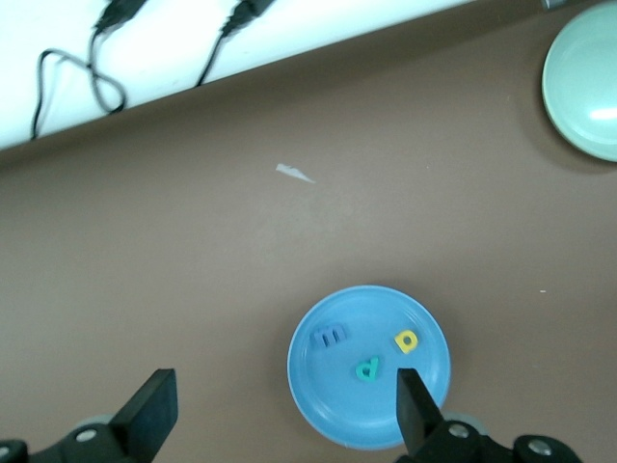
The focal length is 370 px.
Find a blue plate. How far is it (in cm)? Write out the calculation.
Pixel: (367, 332)
Edges: (308, 421), (426, 310)
Size in the image = sqrt((426 - 308)**2 + (421 - 310)**2) = 162 px
Real size ~ 19.6 cm
Depth = focal length * real size / size in the image = 370 * 19.6 / 162 = 44.8 cm
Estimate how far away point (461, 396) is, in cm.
46.9
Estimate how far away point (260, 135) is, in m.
0.491
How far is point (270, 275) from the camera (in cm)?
48.4
